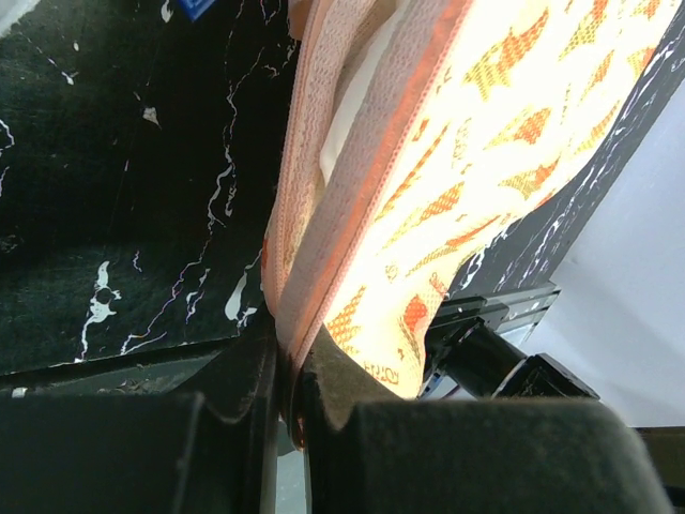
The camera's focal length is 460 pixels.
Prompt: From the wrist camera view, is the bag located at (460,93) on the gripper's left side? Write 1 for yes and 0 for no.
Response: 0

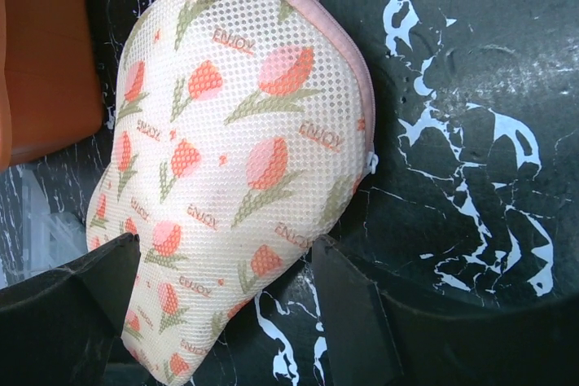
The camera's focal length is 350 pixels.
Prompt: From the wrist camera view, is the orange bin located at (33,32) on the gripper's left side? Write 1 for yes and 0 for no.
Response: 1

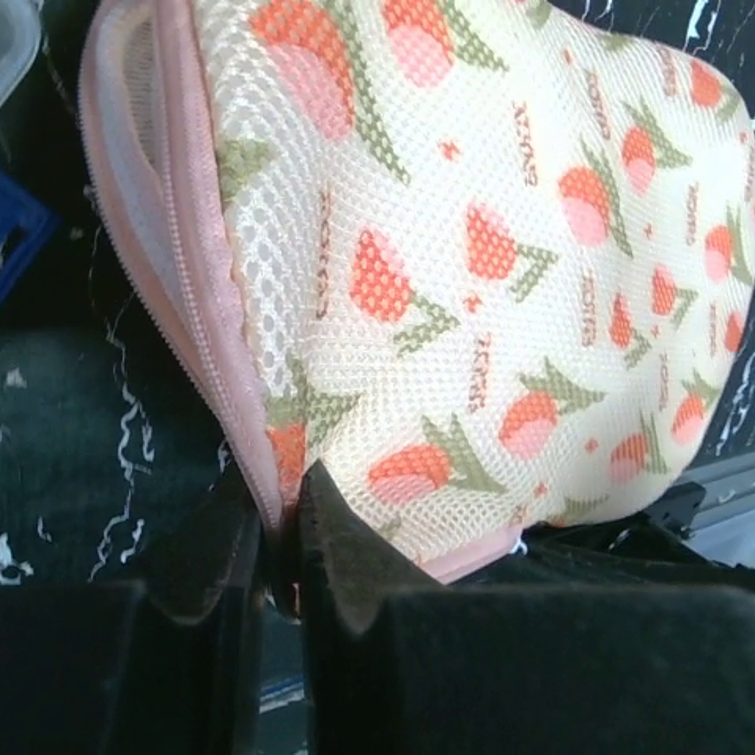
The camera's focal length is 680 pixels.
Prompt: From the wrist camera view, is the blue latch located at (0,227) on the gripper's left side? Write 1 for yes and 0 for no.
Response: 1

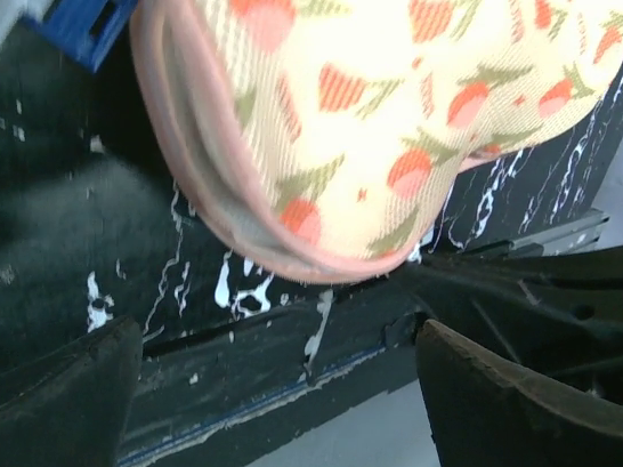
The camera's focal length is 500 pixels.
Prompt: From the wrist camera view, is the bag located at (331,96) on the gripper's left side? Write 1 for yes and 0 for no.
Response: 0

